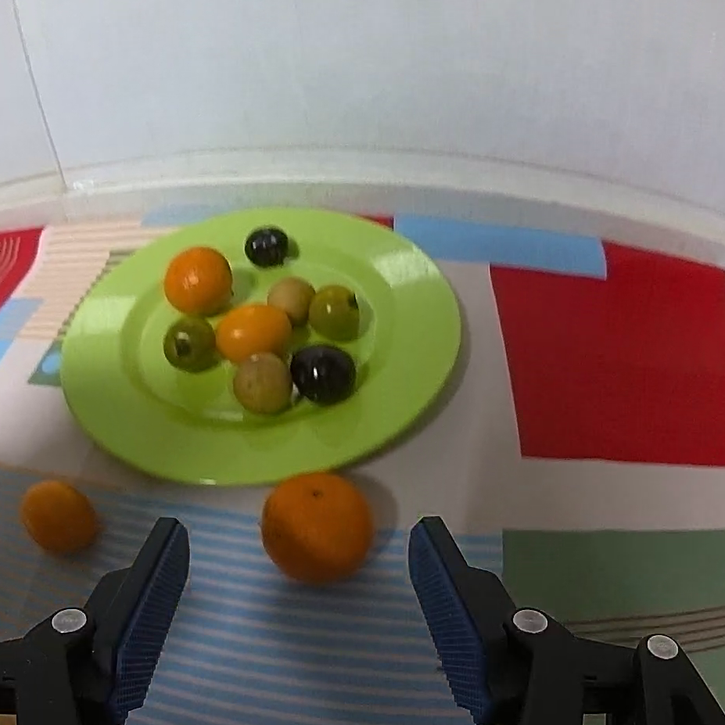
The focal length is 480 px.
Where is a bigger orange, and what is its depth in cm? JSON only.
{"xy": [317, 527], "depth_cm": 15.8}
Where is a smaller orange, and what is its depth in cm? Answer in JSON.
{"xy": [59, 515], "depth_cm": 17.5}
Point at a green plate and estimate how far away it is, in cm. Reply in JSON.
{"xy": [416, 296], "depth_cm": 25.8}
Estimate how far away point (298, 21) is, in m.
0.236
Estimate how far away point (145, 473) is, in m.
0.214
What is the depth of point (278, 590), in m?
0.176
